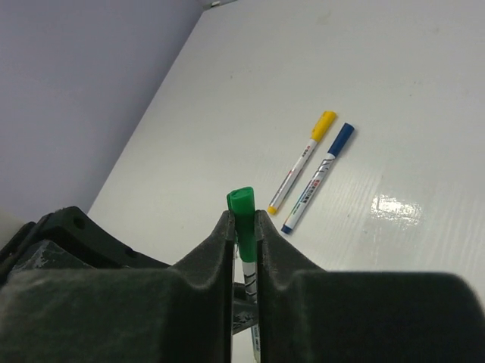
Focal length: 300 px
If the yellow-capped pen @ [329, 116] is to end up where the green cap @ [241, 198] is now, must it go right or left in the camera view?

left

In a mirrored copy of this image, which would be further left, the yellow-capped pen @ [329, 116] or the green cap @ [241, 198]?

the yellow-capped pen

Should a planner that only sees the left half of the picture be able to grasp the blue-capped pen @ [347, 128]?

no

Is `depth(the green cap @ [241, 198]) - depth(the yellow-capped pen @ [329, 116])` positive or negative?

negative

